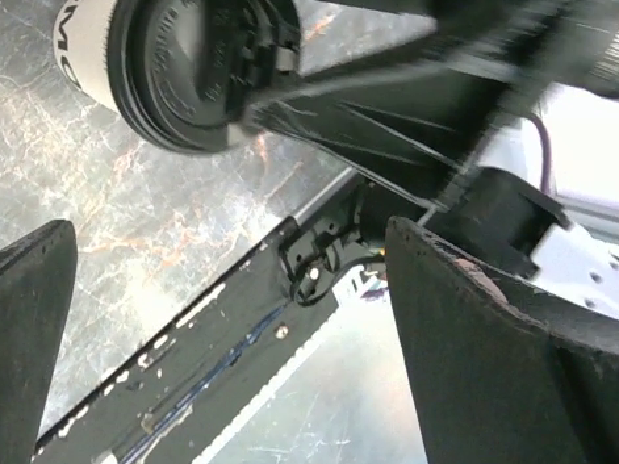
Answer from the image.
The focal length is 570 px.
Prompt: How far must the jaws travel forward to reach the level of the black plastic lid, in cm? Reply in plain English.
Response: That'd be 11.0 centimetres.

